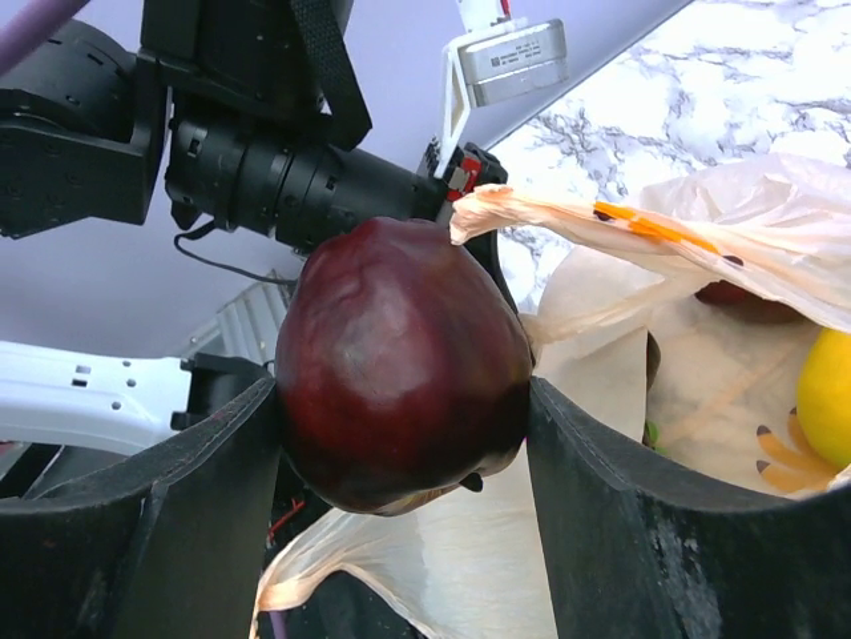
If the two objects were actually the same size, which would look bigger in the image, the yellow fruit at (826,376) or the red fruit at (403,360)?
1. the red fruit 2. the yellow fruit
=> 1.
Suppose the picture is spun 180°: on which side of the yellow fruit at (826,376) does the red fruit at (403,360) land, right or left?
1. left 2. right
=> 2.
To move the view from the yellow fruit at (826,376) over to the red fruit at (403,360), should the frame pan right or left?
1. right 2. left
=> 2.
